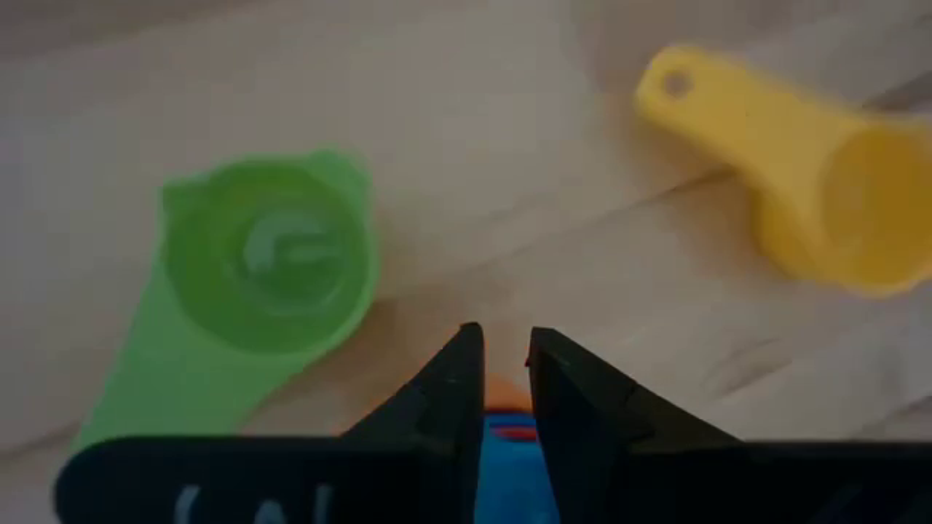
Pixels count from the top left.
Query: A point one quarter of the way from the yellow cup at (816, 175) toward the green cup at (270, 253) lies on which side of the yellow cup at (816, 175), right or left?
Result: left
Query: If the yellow cup at (816, 175) is tapped gently on its right side as the camera sees it, so it shifts a bit, are the green cup at (270, 253) and the yellow cup at (816, 175) closer together or further apart afterwards?
Result: closer together
